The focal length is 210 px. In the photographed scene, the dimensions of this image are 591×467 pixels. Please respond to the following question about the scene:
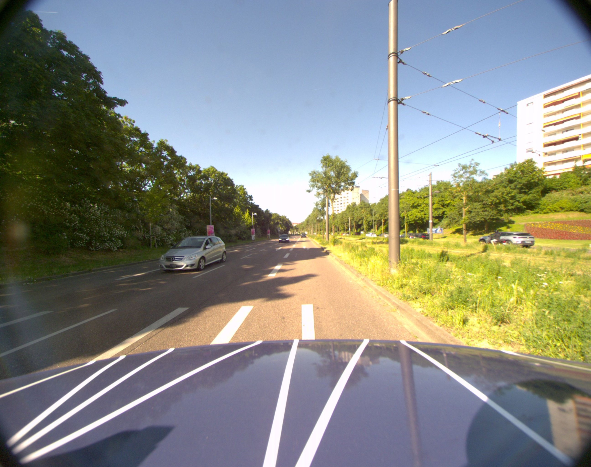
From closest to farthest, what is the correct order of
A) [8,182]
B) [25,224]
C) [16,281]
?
[16,281]
[8,182]
[25,224]

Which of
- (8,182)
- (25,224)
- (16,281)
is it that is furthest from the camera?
(25,224)

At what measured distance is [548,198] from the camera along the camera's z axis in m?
34.5

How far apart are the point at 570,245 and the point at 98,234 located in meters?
43.9

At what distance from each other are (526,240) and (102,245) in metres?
34.6

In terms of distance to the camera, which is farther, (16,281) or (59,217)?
(59,217)

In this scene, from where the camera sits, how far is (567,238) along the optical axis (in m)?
25.5

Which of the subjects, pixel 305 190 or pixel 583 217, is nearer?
pixel 305 190

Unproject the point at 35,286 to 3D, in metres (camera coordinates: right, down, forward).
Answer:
(-10.00, 1.95, 7.94)

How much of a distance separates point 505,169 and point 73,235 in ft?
190

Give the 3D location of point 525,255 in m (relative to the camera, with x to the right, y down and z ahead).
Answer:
(13.64, 1.14, 12.38)

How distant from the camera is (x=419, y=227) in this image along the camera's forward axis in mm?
51943

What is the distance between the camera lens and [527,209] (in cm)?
3605

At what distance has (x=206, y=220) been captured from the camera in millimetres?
31017

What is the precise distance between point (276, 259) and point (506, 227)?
41.3 metres

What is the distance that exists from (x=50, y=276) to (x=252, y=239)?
39.1 m

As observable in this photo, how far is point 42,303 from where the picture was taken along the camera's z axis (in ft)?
18.6

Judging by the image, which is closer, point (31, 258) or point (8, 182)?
point (8, 182)

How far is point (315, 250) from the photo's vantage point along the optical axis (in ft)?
66.0

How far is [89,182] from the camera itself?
34.9 feet

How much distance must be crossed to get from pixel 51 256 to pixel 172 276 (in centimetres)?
864

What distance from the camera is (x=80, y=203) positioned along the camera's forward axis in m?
15.5

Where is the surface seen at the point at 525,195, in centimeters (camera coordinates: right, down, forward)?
(3943, -702, 3582)
